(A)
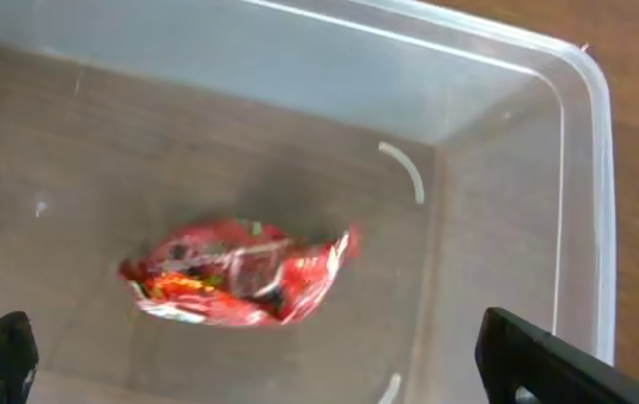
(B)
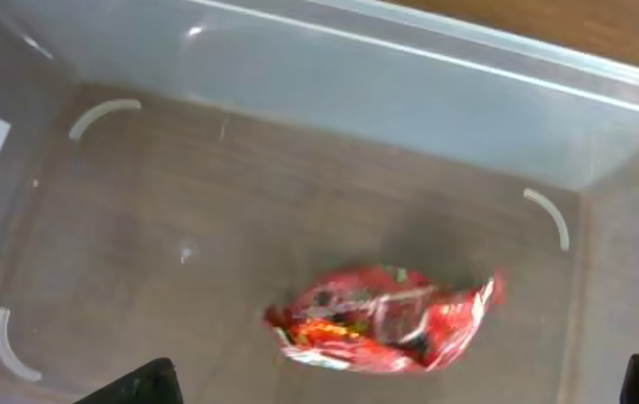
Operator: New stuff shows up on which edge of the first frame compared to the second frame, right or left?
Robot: right
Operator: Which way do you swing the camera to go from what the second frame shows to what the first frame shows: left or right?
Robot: right
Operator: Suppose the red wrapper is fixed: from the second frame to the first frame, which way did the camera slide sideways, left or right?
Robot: right
